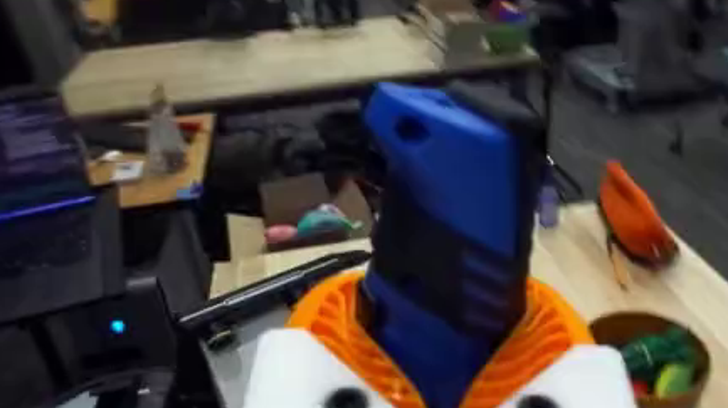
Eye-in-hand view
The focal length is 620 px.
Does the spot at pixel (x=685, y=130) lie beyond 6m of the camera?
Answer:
No.
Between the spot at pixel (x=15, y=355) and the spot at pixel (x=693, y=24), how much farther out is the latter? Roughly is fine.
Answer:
1.7m.
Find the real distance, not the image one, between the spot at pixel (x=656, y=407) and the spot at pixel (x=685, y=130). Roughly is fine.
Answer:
3.2m.
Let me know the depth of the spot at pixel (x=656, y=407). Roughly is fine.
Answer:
0.6m.
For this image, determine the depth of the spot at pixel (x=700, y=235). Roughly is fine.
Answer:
2.4m.
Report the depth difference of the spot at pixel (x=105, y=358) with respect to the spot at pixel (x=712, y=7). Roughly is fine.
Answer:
-2.5m.
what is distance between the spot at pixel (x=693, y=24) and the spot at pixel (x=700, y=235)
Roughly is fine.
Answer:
2.1m.
